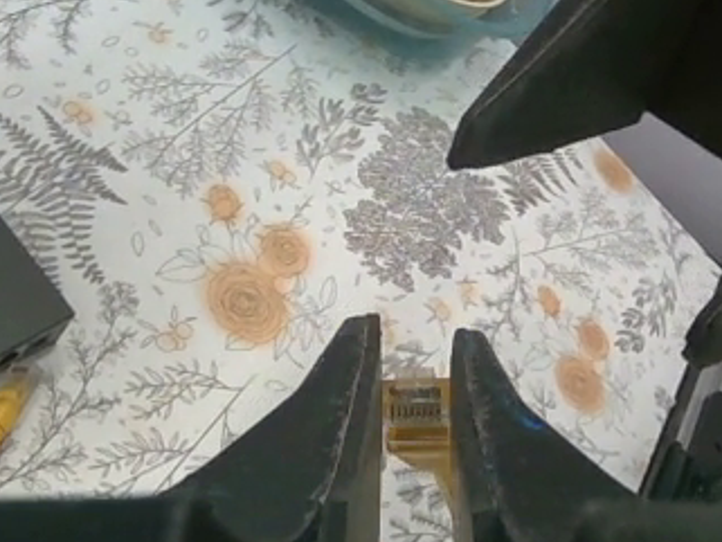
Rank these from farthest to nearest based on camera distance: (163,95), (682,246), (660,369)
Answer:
(682,246)
(660,369)
(163,95)

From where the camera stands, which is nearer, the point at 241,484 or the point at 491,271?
the point at 241,484

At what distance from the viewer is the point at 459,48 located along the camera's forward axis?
1.900 ft

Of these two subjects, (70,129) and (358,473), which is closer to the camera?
(358,473)

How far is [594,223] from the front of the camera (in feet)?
2.05

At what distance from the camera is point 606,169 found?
670 millimetres

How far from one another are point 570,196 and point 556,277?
8.4 centimetres

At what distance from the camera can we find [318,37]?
557mm

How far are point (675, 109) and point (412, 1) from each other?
1.150ft

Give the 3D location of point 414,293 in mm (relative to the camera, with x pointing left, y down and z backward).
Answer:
(-31, 12, -492)

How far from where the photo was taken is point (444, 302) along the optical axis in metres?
0.50

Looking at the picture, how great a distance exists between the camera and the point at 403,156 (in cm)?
54.4

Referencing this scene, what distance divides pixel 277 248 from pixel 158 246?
0.06 m

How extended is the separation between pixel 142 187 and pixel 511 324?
0.23 meters

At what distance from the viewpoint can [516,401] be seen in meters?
0.10

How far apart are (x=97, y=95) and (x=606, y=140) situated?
0.45 meters

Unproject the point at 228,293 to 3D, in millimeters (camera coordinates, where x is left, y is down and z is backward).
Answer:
(62, 10, -425)

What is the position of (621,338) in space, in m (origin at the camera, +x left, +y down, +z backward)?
(-0.173, 0.045, -0.575)

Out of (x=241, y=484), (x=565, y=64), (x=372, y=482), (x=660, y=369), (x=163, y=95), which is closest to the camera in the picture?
(x=241, y=484)

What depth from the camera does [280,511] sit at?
0.245ft

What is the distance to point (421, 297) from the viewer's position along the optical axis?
492 mm

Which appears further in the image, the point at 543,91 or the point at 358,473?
the point at 543,91

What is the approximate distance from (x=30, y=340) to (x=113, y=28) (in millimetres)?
202
